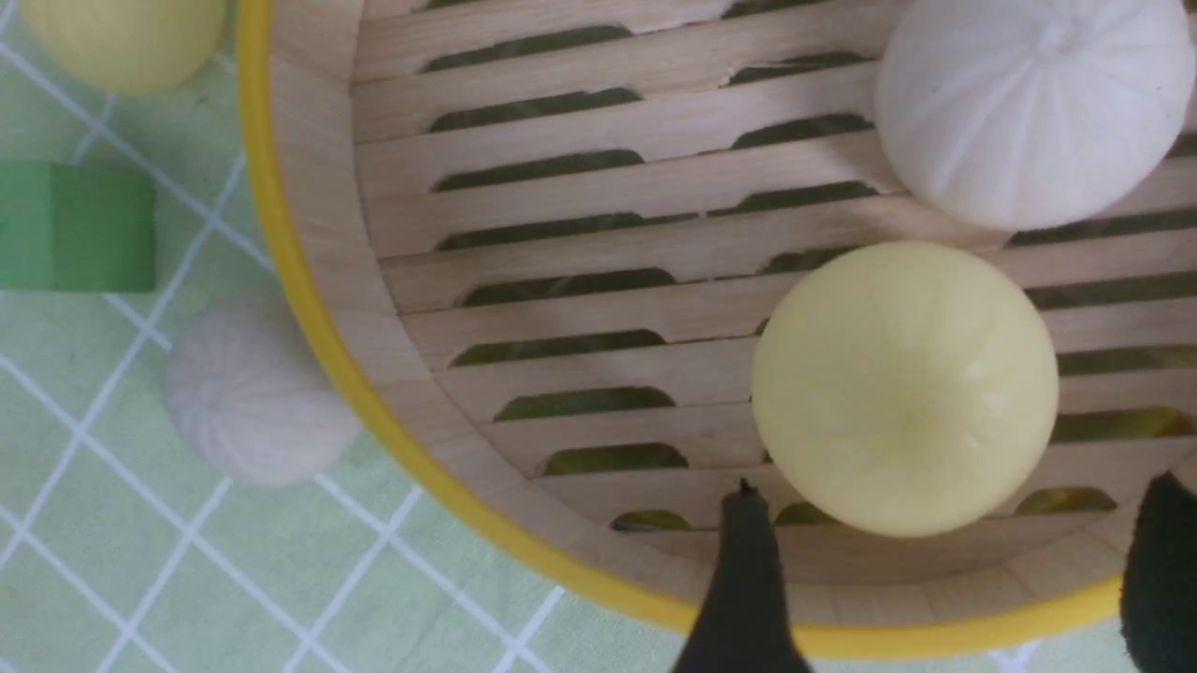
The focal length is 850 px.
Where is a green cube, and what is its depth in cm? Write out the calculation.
Pixel: (77, 211)
Endpoints: (77, 166), (77, 292)
Apparent size = 292 - 166 = 126 px
Actual size ≈ 3.4 cm
Distance = focal length × actual size / apparent size = 850 × 3.4 / 126 = 22.9 cm
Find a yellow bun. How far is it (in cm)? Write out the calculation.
Pixel: (908, 379)
Endpoints: (777, 464), (1037, 313)
Apparent size = √((1037 - 777)² + (464 - 313)²) = 301 px
Actual size ≈ 5.3 cm
Distance = focal length × actual size / apparent size = 850 × 5.3 / 301 = 15.0 cm
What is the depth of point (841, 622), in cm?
14.8
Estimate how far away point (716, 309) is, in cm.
18.5
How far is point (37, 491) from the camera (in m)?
0.271
